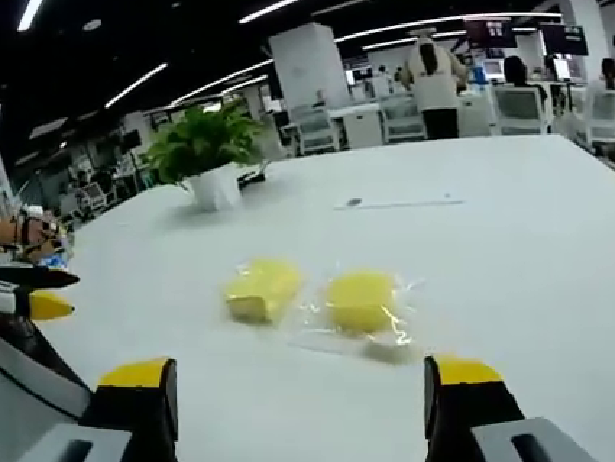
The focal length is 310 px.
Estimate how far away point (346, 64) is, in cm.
572.5
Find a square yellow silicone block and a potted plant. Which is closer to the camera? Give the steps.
Square yellow silicone block: at (258, 297), depth ≈ 37.7 cm
Potted plant: at (193, 154), depth ≈ 83.2 cm
Depths: 37.7 < 83.2
Closer: square yellow silicone block
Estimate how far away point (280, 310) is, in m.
0.398
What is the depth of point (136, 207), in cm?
147.1
